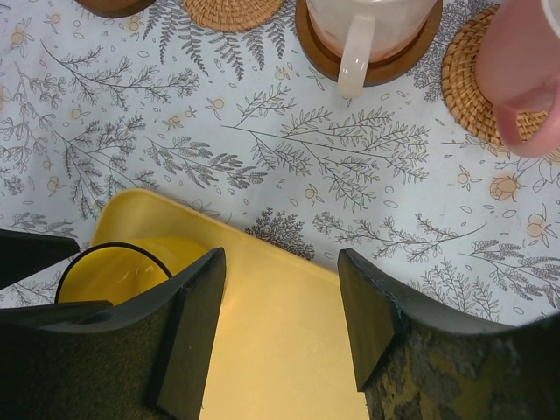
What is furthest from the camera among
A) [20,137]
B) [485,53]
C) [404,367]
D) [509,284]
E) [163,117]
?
[20,137]

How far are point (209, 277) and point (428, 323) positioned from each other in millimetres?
75

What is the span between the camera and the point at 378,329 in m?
0.09

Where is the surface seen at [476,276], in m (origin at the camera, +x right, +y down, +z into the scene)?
(0.147, 0.047, 0.258)

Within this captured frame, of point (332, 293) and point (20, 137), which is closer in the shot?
point (332, 293)

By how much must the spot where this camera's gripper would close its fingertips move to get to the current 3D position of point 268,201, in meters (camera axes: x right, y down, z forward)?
(-0.012, -0.029, 0.132)

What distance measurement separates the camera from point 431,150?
0.26 m

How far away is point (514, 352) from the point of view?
41mm

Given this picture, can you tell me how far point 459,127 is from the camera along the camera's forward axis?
0.26m

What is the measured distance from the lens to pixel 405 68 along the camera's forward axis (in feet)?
0.83

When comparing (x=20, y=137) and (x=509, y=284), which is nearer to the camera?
(x=509, y=284)

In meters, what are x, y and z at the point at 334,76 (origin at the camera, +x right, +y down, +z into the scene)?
(0.040, -0.106, 0.263)

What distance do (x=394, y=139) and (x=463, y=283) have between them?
123mm

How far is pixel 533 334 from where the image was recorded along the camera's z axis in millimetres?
38

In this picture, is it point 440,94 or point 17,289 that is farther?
point 17,289

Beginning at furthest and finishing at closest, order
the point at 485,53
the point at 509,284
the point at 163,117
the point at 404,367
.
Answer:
the point at 163,117 → the point at 509,284 → the point at 485,53 → the point at 404,367

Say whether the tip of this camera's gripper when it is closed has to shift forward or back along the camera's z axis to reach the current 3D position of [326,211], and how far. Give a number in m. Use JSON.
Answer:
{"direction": "forward", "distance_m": 0.125}

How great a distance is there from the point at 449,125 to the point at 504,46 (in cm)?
7.6

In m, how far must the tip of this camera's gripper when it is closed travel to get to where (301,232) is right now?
0.13

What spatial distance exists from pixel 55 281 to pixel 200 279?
0.28 metres

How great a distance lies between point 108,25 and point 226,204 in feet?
0.63

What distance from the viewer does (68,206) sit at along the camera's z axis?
308 millimetres

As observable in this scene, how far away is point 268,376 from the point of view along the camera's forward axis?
0.28 meters

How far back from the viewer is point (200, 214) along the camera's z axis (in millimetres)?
276

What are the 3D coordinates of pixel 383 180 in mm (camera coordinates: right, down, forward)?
(78, -26, 267)

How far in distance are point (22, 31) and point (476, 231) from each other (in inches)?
16.96

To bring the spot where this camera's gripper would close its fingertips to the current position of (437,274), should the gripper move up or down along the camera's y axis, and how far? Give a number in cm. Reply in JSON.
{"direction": "down", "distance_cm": 2.8}
